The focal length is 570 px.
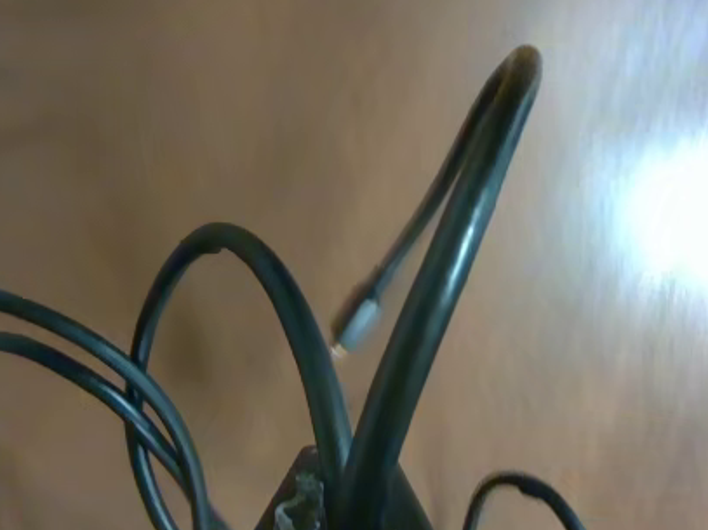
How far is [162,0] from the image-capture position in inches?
10.33

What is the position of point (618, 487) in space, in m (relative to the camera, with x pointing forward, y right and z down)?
(0.274, 0.131, 0.110)

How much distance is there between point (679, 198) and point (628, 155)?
0.118 ft

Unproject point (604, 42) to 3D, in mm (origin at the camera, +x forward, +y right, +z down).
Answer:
(297, 132, -117)

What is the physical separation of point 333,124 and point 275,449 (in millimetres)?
152

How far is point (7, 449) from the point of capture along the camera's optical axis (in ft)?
0.76

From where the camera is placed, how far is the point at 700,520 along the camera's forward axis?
280 mm

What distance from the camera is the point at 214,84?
26.2 centimetres

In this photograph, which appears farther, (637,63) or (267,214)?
(637,63)

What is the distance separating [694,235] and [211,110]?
0.25m

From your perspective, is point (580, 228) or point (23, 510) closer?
point (23, 510)

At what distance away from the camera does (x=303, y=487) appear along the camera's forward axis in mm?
76

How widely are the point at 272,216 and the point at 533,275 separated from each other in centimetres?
13.0

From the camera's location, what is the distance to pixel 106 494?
23.7cm

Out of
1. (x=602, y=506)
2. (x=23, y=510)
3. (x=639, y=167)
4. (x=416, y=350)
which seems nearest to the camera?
(x=416, y=350)

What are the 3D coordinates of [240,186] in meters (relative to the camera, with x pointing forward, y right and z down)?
(0.259, -0.052, -0.036)

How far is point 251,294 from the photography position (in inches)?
10.05

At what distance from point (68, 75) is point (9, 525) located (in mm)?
194

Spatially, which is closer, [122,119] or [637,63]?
[122,119]

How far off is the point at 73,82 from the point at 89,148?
0.03 metres

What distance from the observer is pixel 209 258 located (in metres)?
0.25

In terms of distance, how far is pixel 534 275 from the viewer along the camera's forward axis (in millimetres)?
278

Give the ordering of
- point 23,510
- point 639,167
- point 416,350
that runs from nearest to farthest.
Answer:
1. point 416,350
2. point 23,510
3. point 639,167
